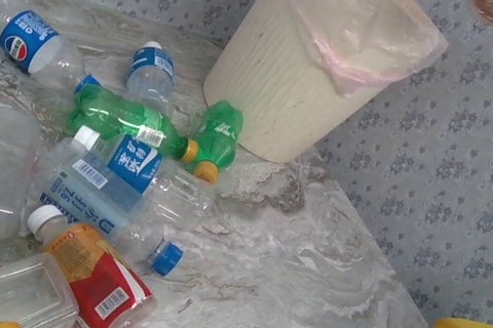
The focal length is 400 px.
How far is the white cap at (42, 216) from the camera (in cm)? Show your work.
Actual span ~ 2.8 cm
Edges: (29, 226), (55, 207)
Span in pixels = sqrt((55 - 29)**2 + (226 - 207)**2) = 32 px
Distance from the camera = focal length * actual span / span in pixels = 400 * 2.8 / 32 = 35.0 cm
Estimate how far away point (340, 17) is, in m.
0.50
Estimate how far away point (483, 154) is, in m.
0.69
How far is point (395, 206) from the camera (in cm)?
80.4
